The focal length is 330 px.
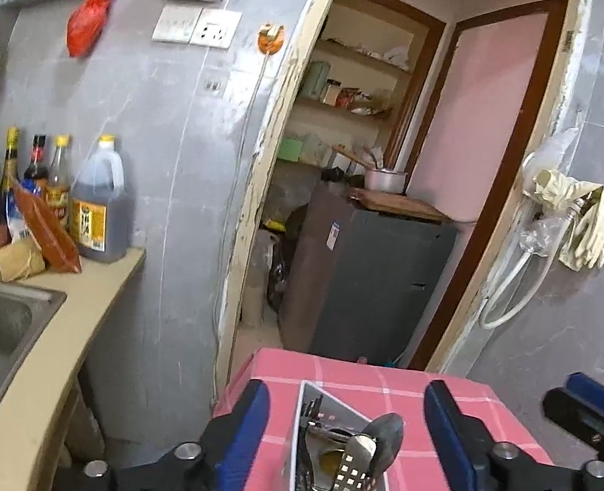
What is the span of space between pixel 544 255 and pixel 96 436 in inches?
56.50

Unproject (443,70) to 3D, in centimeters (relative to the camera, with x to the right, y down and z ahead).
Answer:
(77.3, -107.1, 164.7)

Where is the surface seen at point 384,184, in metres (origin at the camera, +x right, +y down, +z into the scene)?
(0.366, -0.284, 1.478)

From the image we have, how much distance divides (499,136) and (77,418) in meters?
1.793

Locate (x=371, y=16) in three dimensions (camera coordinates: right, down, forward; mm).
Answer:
(364, -1475, 1717)

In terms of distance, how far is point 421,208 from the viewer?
4.382 ft

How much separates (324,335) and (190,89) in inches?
41.20

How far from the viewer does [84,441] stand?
0.761m

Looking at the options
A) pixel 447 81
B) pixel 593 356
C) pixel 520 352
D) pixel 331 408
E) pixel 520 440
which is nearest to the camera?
pixel 331 408

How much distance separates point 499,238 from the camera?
863 mm

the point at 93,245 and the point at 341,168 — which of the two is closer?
the point at 93,245

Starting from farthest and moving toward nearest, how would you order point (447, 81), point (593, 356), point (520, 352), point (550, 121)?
point (447, 81) → point (520, 352) → point (550, 121) → point (593, 356)

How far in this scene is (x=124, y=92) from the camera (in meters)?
0.583

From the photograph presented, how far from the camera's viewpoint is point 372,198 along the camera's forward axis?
1.295 metres

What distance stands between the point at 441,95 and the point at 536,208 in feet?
3.858

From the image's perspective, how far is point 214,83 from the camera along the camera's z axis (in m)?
0.613

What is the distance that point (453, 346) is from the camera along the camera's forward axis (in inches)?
38.41

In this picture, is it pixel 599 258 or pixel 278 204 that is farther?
pixel 278 204

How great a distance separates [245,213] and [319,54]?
60.64 inches

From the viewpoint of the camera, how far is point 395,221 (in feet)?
3.936

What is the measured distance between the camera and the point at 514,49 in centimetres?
108.4

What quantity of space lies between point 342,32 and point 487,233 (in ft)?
5.138

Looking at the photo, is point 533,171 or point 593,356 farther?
point 533,171
